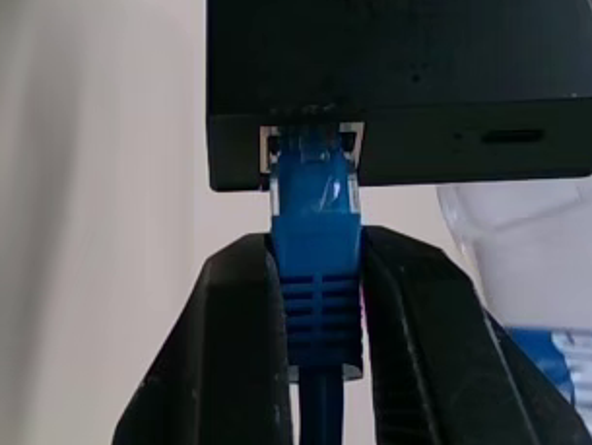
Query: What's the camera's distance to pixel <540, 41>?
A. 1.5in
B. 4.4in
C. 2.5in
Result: B
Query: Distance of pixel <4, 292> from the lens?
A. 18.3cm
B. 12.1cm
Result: A
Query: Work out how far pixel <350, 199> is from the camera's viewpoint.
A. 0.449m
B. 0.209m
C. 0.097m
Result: C
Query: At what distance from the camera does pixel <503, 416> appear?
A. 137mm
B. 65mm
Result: B
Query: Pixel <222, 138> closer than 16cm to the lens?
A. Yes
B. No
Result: A
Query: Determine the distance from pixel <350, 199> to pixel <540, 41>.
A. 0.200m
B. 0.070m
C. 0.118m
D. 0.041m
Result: D
